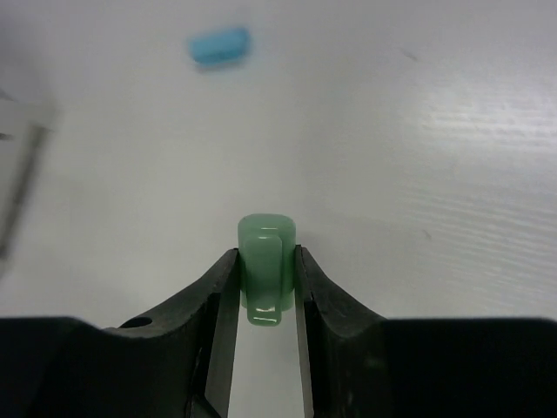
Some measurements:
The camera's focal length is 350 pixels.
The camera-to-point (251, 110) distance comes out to 9.5 inches.
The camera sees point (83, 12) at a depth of 11.4 inches.
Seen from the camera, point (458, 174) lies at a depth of 7.8 inches.
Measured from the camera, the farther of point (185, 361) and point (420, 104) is point (420, 104).
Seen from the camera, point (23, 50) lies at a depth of 12.5 inches.
